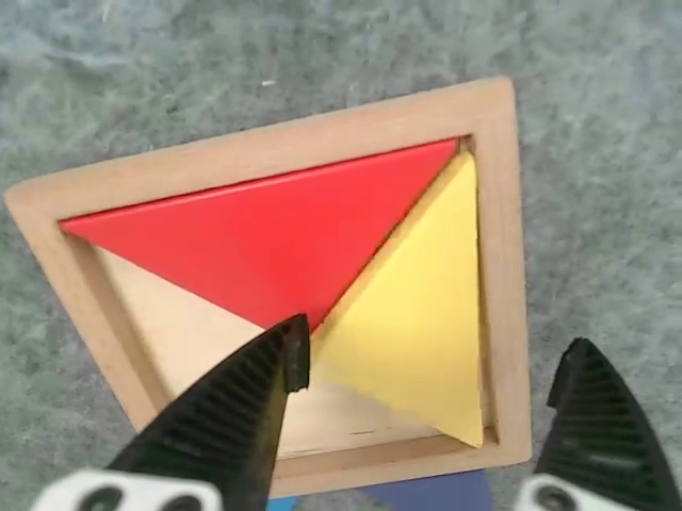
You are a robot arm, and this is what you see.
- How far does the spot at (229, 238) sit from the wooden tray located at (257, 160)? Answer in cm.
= 2.4
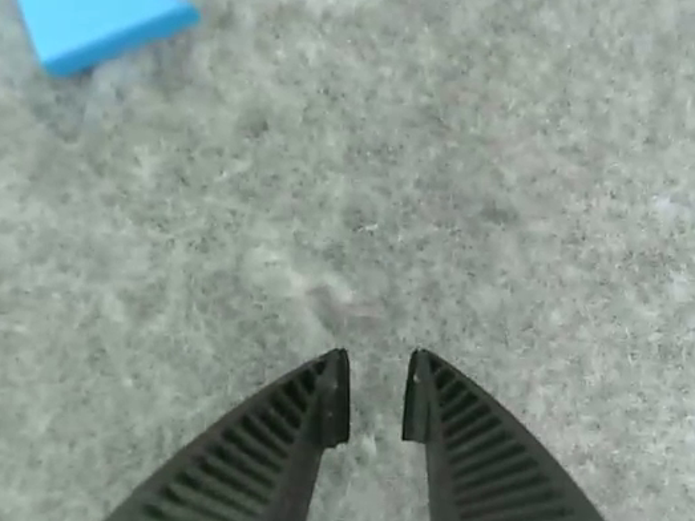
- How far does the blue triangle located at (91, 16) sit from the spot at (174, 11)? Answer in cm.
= 1.8
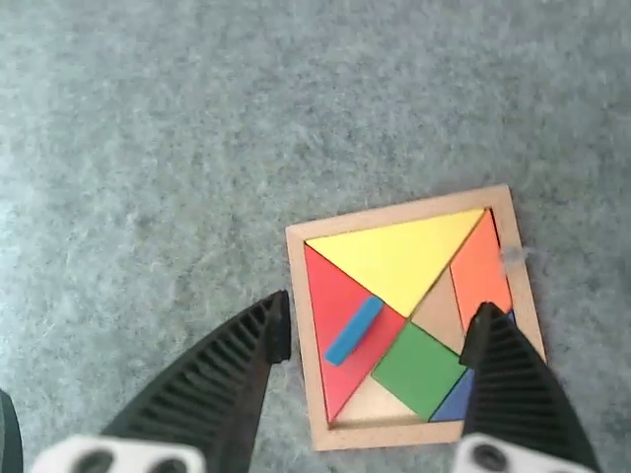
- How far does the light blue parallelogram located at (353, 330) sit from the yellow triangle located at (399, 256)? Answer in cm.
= 4.7
